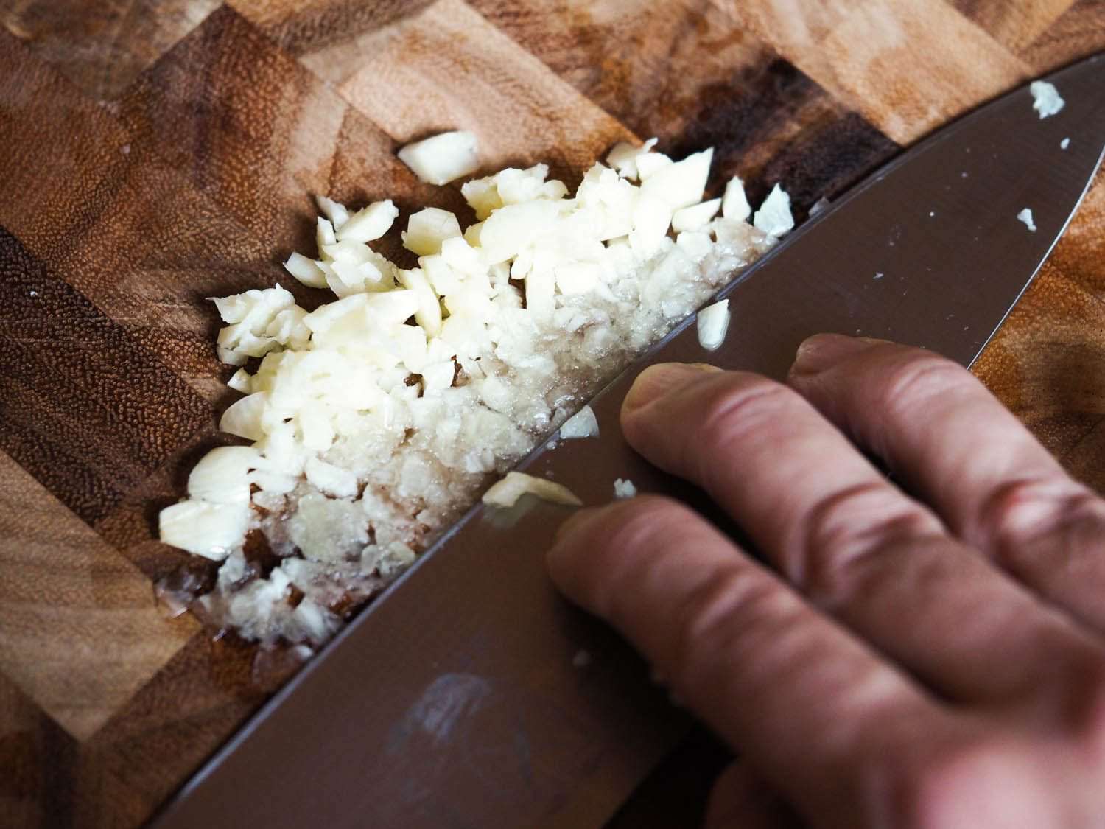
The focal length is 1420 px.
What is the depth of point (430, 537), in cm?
19.1
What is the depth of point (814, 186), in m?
0.22
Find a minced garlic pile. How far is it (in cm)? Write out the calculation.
Location: (439, 371)
Edges: (191, 552), (709, 163)
Size in pixels = √((709 - 191)² + (552 - 163)²) = 648 px
True size ≈ 9.0 cm
Distance from the camera = focal length × true size / size in pixels = 1420 × 9.0 / 648 = 19.7 cm
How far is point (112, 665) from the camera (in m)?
0.18
